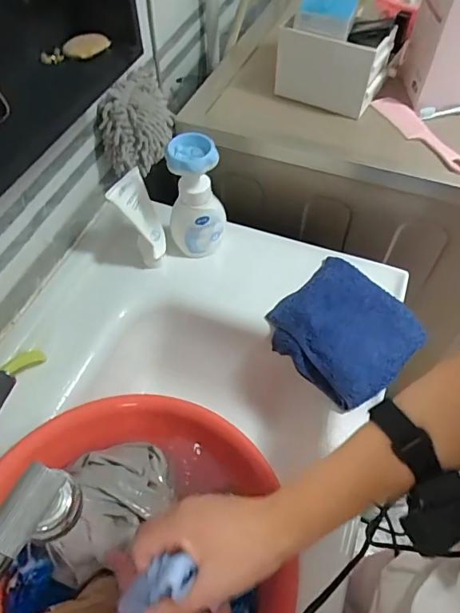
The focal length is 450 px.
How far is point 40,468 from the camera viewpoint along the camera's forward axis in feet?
1.034

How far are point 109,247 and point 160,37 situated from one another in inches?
19.56

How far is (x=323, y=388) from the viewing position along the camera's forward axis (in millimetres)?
595

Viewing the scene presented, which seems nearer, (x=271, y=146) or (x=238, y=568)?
(x=238, y=568)

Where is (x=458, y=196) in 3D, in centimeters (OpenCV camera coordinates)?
(34.0, -16.3, 67.1)

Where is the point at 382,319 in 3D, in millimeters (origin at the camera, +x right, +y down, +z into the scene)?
(215, 19, 638)

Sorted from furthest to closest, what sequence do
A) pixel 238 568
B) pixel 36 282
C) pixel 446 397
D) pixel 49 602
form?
pixel 36 282, pixel 49 602, pixel 446 397, pixel 238 568

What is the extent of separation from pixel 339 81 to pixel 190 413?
56.4 centimetres

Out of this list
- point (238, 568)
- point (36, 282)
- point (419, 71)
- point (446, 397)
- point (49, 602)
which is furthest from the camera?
point (419, 71)

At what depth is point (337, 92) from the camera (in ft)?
2.417

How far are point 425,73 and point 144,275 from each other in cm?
56.2

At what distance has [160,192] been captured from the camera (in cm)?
78.6

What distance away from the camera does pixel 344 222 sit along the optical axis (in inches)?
31.15

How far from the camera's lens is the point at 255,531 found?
326 mm

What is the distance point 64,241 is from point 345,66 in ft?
1.667

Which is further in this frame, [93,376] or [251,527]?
[93,376]

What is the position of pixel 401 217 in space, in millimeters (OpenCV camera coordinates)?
(282, -146, 742)

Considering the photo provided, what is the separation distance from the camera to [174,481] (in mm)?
591

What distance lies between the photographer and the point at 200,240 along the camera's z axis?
0.700 meters

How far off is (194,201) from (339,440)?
0.377 meters

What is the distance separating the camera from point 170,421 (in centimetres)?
60.0

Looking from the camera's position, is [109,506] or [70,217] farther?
[70,217]

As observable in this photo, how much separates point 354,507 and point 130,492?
0.289 m
